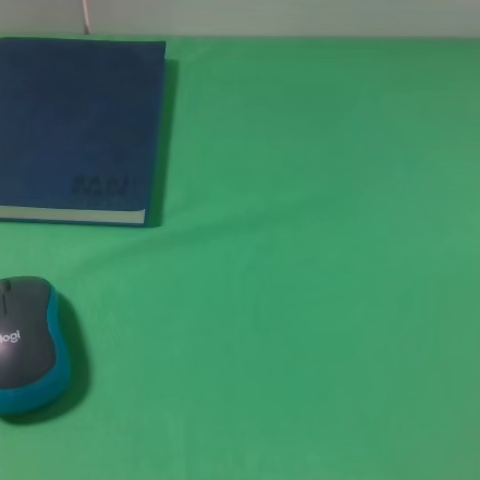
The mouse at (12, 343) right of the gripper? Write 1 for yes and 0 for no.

0

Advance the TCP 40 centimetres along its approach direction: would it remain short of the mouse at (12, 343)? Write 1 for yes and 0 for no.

0

